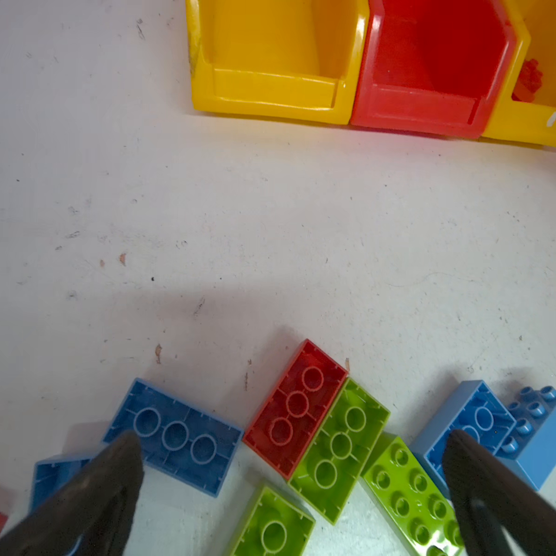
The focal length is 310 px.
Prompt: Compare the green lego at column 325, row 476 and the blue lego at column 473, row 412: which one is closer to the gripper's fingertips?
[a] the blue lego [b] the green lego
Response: b

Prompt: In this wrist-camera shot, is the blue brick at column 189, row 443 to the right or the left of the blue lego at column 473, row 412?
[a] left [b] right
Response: a

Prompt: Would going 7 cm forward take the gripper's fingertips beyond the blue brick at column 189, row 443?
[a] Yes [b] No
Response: a

